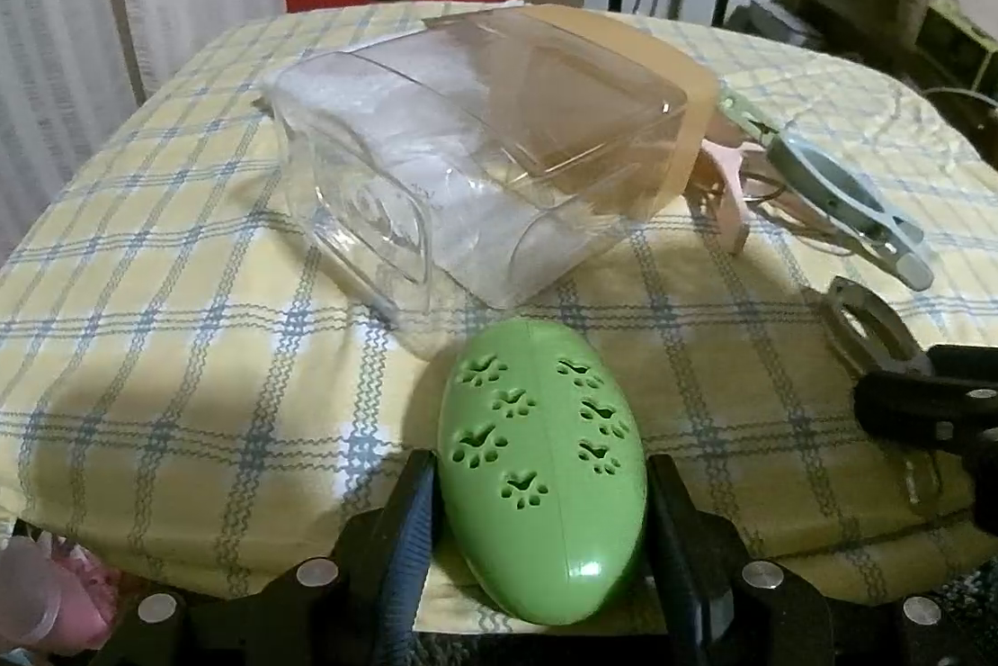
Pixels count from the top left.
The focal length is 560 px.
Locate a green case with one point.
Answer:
(542, 477)
